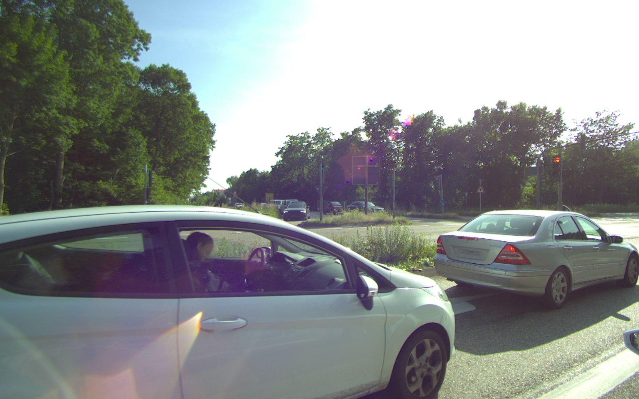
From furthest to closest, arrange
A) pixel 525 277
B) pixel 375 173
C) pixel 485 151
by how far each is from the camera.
pixel 485 151 → pixel 375 173 → pixel 525 277

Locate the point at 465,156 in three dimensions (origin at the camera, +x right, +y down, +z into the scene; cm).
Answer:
(1931, -585, 4403)

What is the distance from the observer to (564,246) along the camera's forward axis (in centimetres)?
492

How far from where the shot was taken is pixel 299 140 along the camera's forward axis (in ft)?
223

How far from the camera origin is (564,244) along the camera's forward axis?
5.04 metres

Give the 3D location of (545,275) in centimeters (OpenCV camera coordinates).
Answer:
(319, 101, 467)

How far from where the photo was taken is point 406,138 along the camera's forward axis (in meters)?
49.8

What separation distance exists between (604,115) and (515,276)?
58004mm

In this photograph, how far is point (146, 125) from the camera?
53.6 m

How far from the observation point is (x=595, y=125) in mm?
48238

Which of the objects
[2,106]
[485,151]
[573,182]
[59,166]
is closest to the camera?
[2,106]

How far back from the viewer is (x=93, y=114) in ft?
125

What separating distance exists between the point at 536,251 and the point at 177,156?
52.1m

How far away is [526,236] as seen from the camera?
4.69 m

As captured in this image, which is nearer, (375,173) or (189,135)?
(375,173)

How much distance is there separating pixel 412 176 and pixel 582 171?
2593cm

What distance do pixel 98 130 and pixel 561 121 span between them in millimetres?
56513

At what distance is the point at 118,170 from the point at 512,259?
49582mm

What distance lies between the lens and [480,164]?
45.9 meters

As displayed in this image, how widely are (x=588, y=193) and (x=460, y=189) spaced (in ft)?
68.9

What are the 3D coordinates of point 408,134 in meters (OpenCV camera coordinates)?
(12.59, -9.40, 47.58)

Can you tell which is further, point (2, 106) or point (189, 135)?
point (189, 135)

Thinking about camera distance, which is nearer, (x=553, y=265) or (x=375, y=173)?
(x=553, y=265)
